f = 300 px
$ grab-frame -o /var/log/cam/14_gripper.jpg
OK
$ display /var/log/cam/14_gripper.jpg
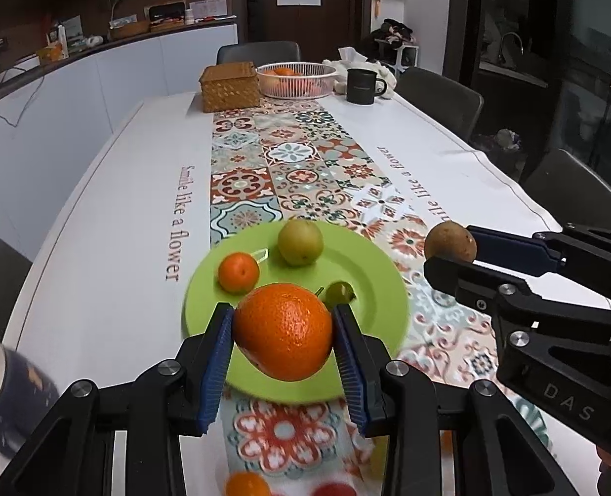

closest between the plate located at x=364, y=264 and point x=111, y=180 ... The plate located at x=364, y=264
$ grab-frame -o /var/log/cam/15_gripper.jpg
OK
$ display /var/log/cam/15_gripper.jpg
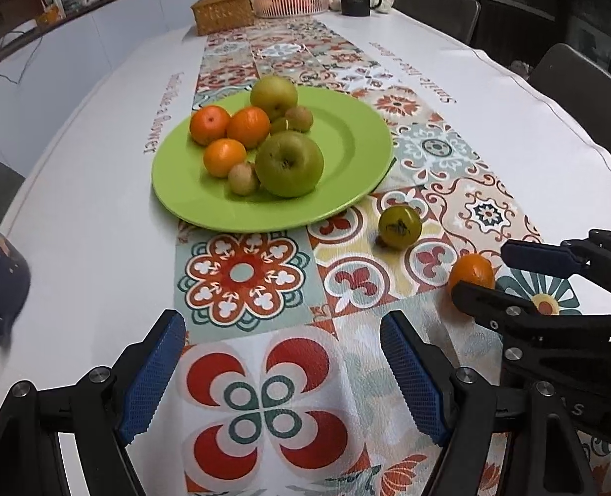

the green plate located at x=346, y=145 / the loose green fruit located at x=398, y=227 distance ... 11.2 centimetres
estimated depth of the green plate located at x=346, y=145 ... 26.4 centimetres
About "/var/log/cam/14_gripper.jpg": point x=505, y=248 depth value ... 13.1 centimetres
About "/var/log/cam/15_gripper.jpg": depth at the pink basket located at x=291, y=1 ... 63.4 centimetres
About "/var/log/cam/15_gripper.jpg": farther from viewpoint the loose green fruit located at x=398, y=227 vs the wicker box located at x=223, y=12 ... The wicker box
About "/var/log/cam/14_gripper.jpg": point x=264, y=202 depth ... 43.4 centimetres
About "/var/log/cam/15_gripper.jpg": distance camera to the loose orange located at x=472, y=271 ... 16.0 centimetres
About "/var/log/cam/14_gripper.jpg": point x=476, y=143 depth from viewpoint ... 188.6 centimetres
